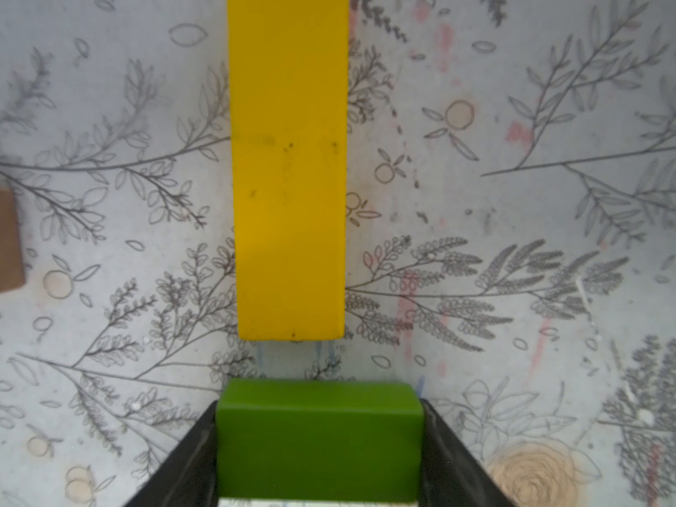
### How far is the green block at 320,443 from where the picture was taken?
From where the picture was taken, the green block at 320,443 is about 81 mm away.

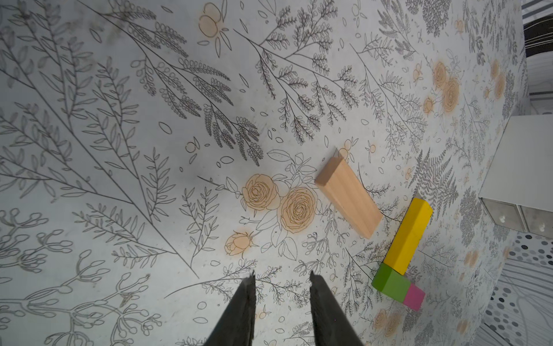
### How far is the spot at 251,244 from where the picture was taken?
From where the picture was taken, the spot at 251,244 is about 153 mm away.

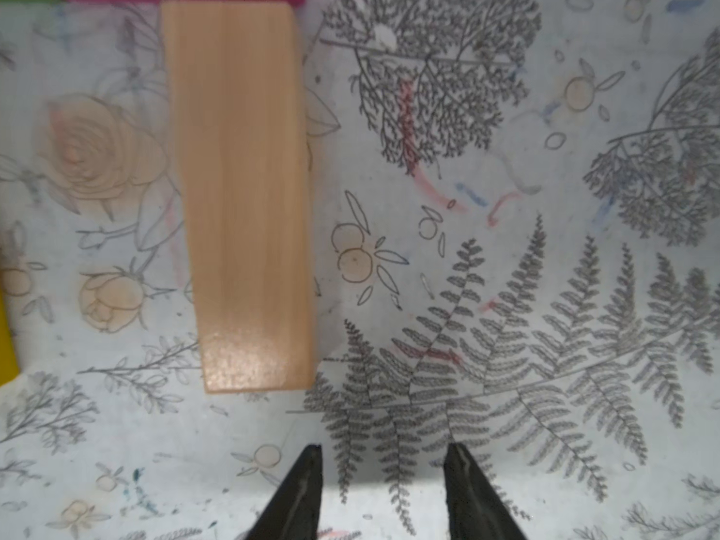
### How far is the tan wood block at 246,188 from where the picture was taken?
From where the picture was taken, the tan wood block at 246,188 is about 85 mm away.

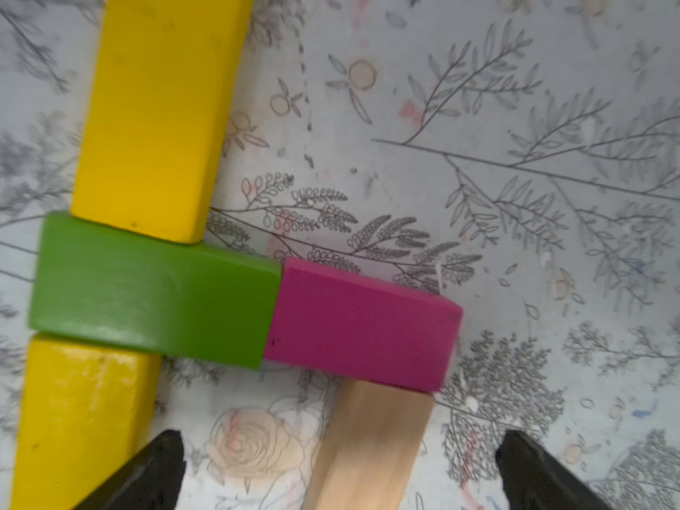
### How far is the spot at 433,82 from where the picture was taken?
From where the picture was taken, the spot at 433,82 is about 110 mm away.

